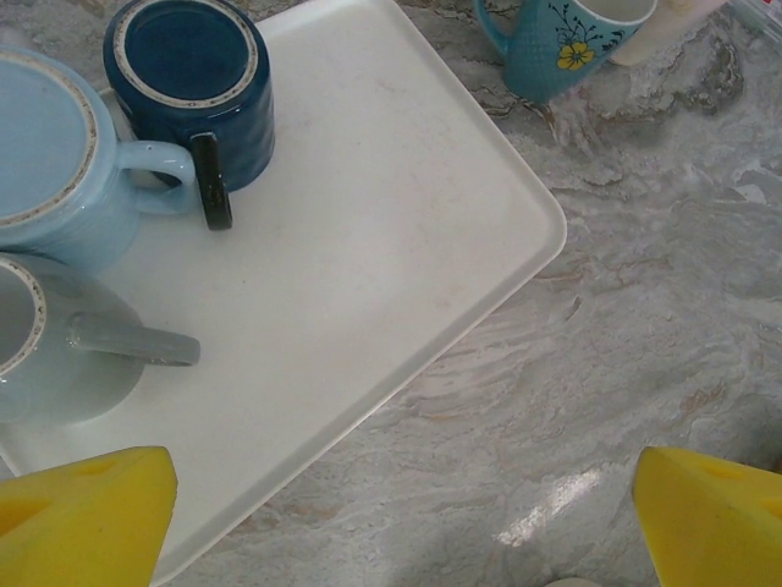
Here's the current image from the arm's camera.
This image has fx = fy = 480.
<question>If you cut out the dark blue mug @ [190, 86] and the light blue mug @ [55, 159] and pasted them in a row reversing their left-to-right order, which would be leftmost, the dark blue mug @ [190, 86] or the light blue mug @ [55, 159]?</question>
<answer>the dark blue mug</answer>
<question>Drawing a vertical line through the grey mug @ [49, 355], how many of the dark blue mug @ [190, 86] and the grey mug @ [49, 355] lie strictly to its right in the picture: one or none?</question>
<answer>one</answer>
